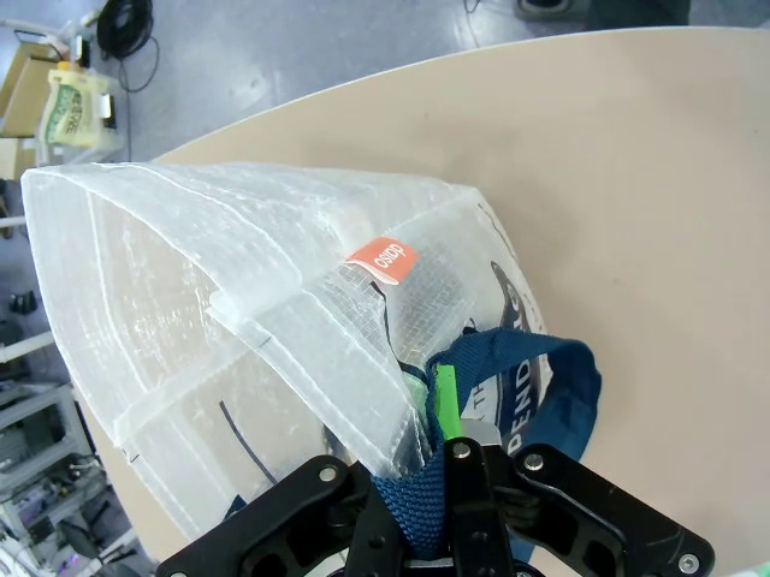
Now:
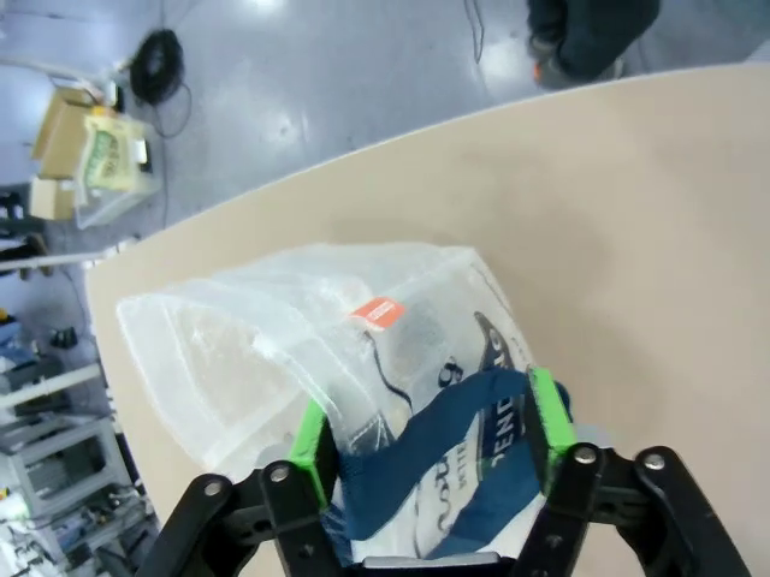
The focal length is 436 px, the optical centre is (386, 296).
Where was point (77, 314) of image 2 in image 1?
[36, 277]
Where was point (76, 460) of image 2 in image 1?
[36, 430]
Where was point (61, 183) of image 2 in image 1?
[23, 141]
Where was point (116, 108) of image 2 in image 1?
[80, 63]
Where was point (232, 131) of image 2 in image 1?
[200, 85]
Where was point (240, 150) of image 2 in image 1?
[207, 105]
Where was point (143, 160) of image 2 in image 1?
[107, 115]
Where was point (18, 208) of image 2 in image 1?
out of view
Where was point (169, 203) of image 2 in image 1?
[132, 159]
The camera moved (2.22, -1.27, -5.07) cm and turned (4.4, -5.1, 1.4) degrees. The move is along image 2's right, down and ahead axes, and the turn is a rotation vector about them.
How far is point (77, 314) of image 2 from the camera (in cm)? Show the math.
Same point in image 1: (36, 277)
Lens distortion: too large to triangulate
Depth by eye ≈ 202.9 cm
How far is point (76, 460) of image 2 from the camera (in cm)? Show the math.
Same point in image 1: (36, 430)
Lens distortion: too large to triangulate
Depth by eye ≈ 182.6 cm
